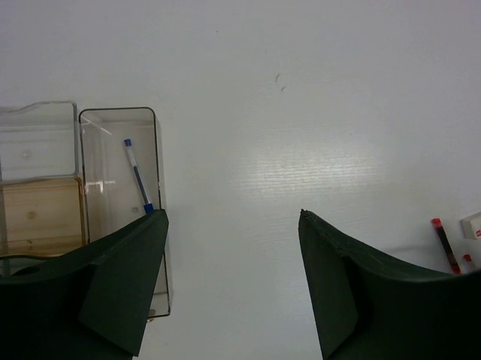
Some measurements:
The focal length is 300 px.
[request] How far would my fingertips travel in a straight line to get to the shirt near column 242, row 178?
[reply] I can't spot any shirt.
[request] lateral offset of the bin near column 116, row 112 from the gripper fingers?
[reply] I'd say 0.150 meters to the left.
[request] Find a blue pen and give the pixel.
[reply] column 137, row 172
